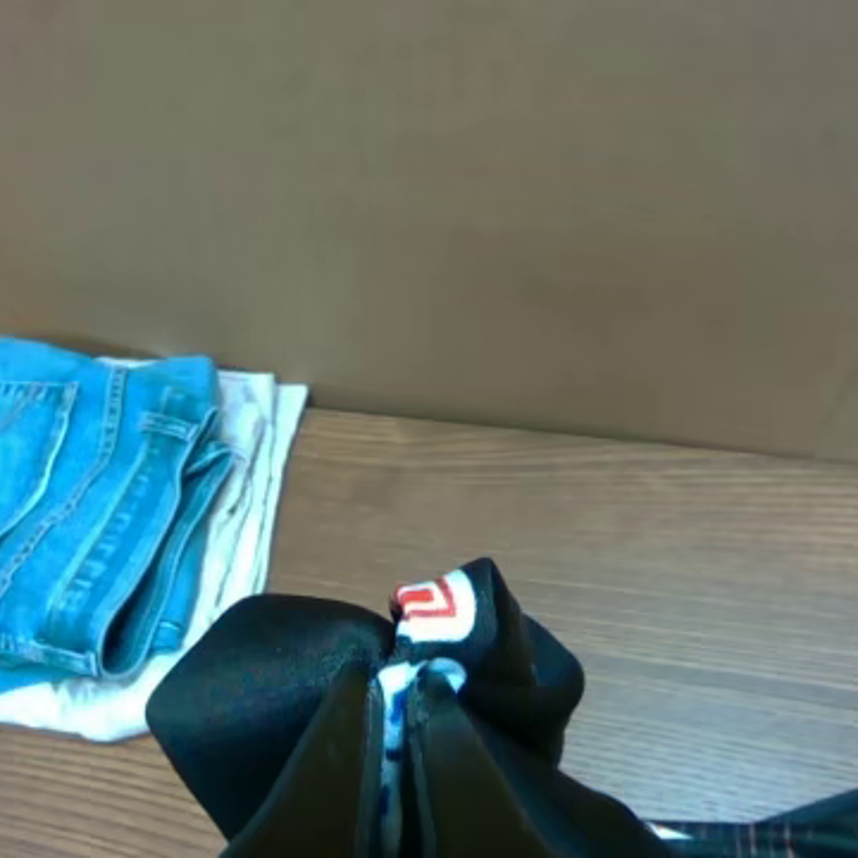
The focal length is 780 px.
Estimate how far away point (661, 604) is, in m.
0.49
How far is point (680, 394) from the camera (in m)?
0.51
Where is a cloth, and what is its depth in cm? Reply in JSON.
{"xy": [22, 573], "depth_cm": 46.6}
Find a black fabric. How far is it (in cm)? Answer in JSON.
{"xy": [504, 794], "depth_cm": 6.2}
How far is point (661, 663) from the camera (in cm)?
47.0
